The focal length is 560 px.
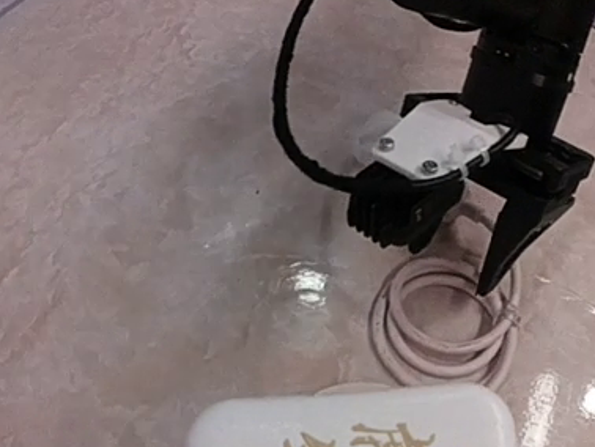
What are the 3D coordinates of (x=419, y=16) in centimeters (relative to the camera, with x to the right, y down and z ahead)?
(13.0, -23.0, 57.5)

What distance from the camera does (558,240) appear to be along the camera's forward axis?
1.262ft

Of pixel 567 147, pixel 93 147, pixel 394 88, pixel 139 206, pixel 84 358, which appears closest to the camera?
pixel 567 147

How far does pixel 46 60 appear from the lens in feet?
1.66

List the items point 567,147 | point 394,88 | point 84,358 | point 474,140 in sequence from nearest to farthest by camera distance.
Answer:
point 474,140 < point 567,147 < point 84,358 < point 394,88

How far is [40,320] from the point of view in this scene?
32.9 cm

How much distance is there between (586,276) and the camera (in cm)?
36.4

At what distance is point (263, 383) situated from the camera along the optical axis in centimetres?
31.0

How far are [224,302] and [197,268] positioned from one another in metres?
0.03

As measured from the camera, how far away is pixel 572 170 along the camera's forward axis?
27.4 centimetres

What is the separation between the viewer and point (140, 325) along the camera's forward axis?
1.086ft

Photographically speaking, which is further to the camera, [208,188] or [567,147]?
[208,188]

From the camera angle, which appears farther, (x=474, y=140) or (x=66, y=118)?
(x=66, y=118)

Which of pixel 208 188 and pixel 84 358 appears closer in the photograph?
pixel 84 358

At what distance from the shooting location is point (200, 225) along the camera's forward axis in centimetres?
38.0

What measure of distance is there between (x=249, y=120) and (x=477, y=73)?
0.721ft

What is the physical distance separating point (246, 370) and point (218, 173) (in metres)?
0.16

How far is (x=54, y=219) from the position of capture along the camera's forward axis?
1.249ft

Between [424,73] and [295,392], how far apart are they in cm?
33.3

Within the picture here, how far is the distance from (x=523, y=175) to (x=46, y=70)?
0.44 metres

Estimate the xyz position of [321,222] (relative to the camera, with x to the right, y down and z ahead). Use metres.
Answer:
(0.017, -0.001, 0.385)

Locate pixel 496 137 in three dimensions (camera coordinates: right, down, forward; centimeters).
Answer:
(9.3, -4.1, 24.8)

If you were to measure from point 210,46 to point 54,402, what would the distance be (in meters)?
0.36
